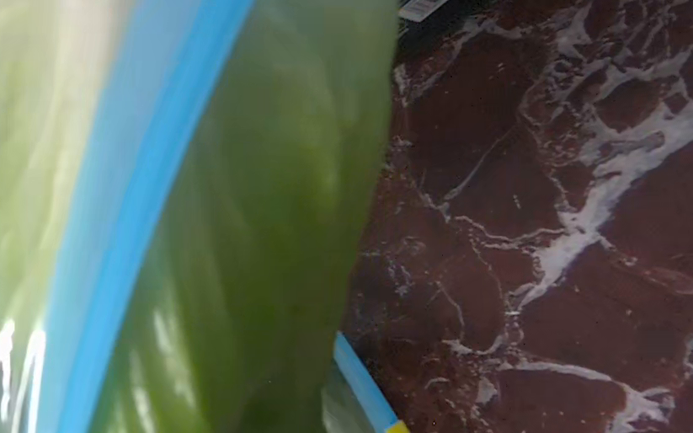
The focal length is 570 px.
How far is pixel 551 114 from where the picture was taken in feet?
1.113

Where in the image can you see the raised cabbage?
(274, 181)

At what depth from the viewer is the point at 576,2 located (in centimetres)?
33.6

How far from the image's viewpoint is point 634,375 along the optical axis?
11.84 inches

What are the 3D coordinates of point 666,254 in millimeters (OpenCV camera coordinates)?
(122, 12, 296)

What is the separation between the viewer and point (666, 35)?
0.303 meters

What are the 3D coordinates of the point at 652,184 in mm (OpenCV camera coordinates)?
(121, -15, 301)

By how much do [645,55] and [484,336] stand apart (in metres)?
0.148

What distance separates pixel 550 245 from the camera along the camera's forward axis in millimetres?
334

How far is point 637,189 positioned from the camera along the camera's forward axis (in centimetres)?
30.5

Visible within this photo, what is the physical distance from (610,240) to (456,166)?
9.4 cm

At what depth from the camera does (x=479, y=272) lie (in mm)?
363

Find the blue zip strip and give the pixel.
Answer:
(186, 51)

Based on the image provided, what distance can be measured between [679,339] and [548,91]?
0.121m

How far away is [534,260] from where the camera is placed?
33.9 centimetres
